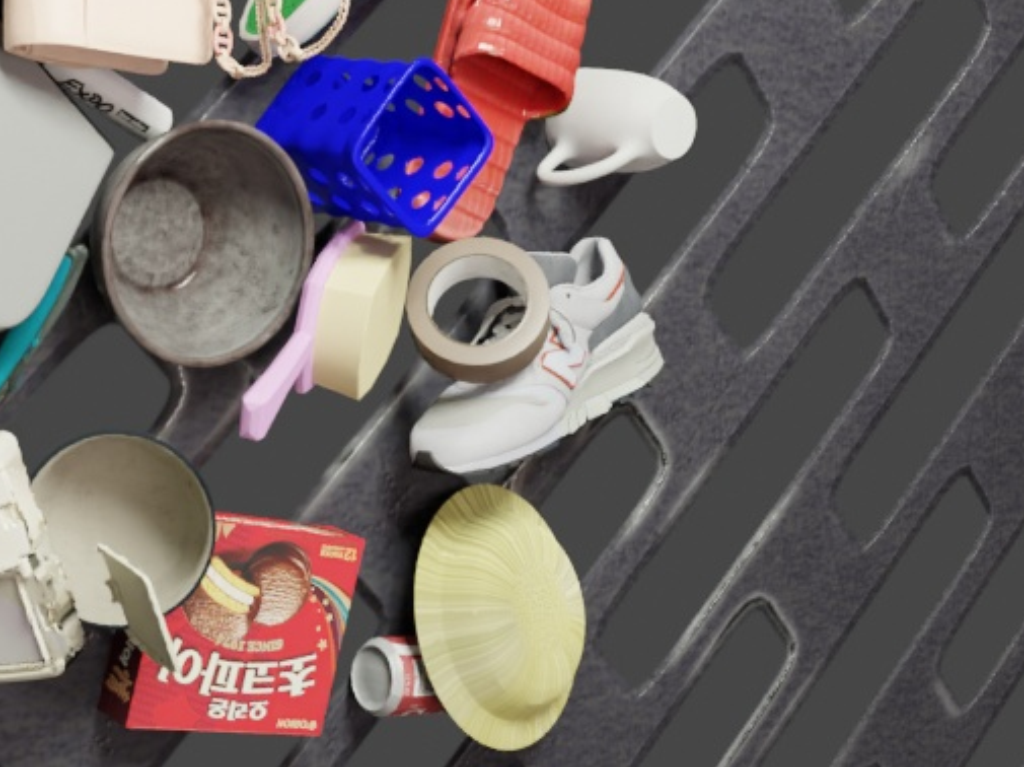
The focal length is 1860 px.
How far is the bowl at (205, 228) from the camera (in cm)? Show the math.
Edge pixels: (205, 120), (205, 368)
Real size parallel to the image plane ≈ 14.7 cm
Apparent size = 368 - 120 = 248 px
Distance from the camera = focal length · real size / apparent size = 1860 · 14.7 / 248 = 110.2 cm
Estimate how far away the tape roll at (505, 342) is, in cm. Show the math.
Edge pixels: (477, 237), (477, 384)
Real size parallel to the image plane ≈ 9.7 cm
Apparent size = 384 - 237 = 147 px
Distance from the camera = focal length · real size / apparent size = 1860 · 9.7 / 147 = 122.7 cm
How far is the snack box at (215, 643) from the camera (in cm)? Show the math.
Edge pixels: (113, 648), (344, 648)
Real size parallel to the image plane ≈ 14.8 cm
Apparent size = 344 - 113 = 231 px
Distance from the camera = focal length · real size / apparent size = 1860 · 14.8 / 231 = 119.2 cm
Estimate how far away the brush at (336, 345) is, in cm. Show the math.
Edge pixels: (361, 224), (246, 439)
Real size parallel to the image plane ≈ 14.7 cm
Apparent size = √((361 - 246)² + (439 - 224)²) = 244 px
Distance from the camera = focal length · real size / apparent size = 1860 · 14.7 / 244 = 112.1 cm
